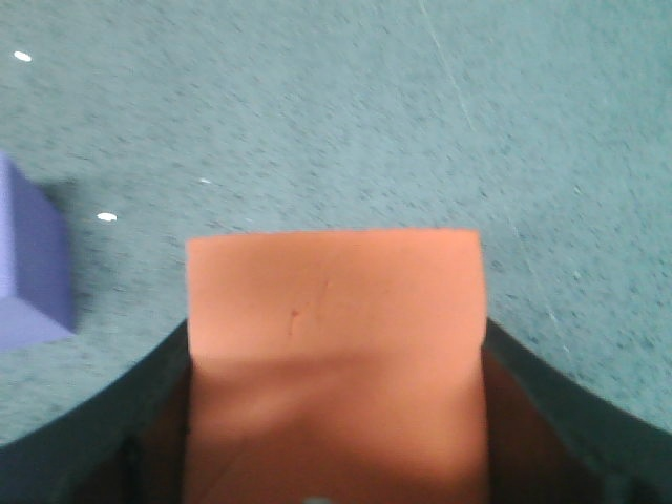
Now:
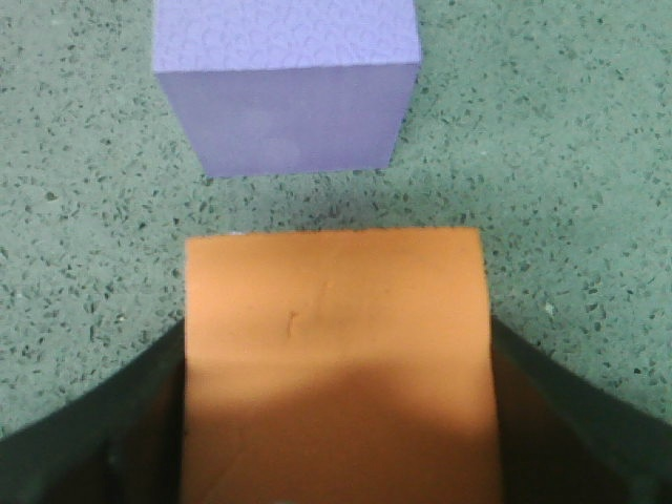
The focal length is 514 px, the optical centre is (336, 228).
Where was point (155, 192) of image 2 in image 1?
out of view
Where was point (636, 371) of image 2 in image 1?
hidden
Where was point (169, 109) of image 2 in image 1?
out of view
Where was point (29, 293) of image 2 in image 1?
out of view
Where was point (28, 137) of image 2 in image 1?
out of view
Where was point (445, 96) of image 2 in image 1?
[116, 270]
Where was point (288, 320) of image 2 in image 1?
moved
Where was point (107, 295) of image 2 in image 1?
out of view
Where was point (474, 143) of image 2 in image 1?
[136, 304]
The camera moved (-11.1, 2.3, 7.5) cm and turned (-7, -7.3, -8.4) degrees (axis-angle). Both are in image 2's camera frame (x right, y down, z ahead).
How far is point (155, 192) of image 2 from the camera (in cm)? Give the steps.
In image 1: out of view, so can't triangulate
Estimated depth ~ 16.8 cm
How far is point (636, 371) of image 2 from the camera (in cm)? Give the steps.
In image 1: hidden, so can't triangulate
Estimated depth ~ 15.5 cm
